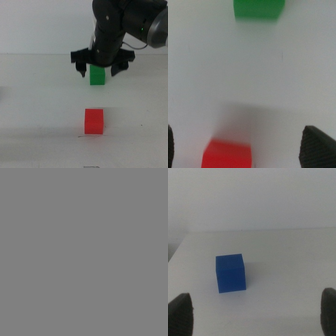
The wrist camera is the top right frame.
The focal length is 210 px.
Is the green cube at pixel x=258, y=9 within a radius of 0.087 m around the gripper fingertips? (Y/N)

N

